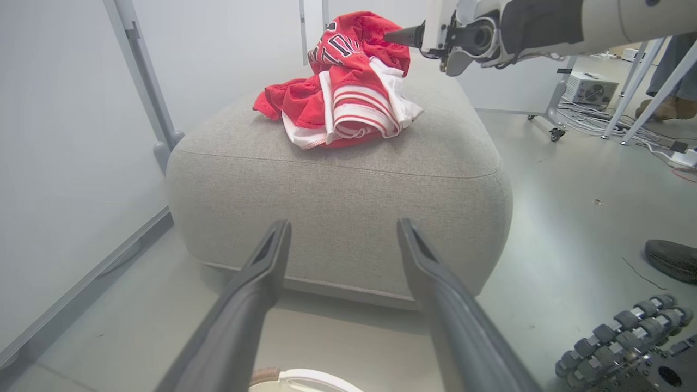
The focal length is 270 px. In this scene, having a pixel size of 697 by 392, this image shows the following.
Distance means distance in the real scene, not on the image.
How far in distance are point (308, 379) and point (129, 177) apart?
1.989 feet

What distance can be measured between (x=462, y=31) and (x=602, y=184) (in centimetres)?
106.1

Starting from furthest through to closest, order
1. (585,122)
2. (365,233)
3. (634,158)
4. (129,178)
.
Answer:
(585,122), (634,158), (129,178), (365,233)

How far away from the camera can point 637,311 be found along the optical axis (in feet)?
1.113

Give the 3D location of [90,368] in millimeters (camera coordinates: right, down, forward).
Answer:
(-449, 311, 441)

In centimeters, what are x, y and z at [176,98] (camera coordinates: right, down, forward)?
(-46.4, -25.1, 71.6)

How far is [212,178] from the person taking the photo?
403 mm

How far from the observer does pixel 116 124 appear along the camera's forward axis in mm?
560

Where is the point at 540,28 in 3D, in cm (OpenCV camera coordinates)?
(18.5, -15.5, 24.6)

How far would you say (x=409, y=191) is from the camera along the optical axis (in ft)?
1.146

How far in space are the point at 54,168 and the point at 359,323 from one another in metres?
0.628

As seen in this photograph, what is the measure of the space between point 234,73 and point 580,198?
1.270 metres

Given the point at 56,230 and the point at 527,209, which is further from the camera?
the point at 527,209

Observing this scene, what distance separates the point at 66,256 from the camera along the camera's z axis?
0.491 m

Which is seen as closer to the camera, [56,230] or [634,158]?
[56,230]

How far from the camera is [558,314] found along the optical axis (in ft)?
1.764

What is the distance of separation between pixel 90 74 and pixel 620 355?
973 millimetres

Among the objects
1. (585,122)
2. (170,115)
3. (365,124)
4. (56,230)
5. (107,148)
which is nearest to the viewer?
(365,124)

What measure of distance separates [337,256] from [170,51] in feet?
2.254

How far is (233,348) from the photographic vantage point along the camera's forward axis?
0.063 meters

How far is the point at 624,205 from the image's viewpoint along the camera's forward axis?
0.846 meters

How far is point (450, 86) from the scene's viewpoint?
1.934 ft

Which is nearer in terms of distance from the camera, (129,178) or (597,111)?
(129,178)
